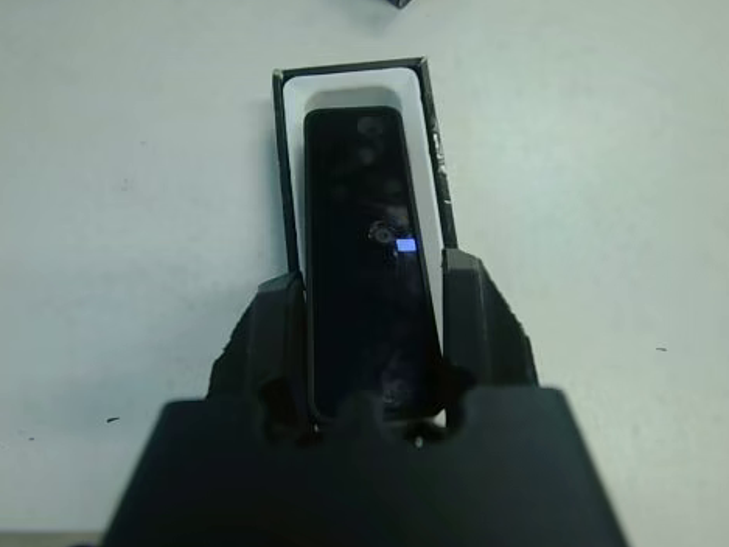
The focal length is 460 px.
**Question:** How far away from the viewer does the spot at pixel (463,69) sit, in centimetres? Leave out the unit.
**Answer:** 17.0

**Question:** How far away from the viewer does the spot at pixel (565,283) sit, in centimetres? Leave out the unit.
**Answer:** 15.2

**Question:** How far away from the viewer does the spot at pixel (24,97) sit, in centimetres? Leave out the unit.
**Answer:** 16.7

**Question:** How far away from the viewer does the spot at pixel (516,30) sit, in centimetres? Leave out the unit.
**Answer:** 17.4

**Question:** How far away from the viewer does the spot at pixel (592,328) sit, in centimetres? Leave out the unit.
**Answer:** 14.8

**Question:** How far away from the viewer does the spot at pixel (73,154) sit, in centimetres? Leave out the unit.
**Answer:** 16.2

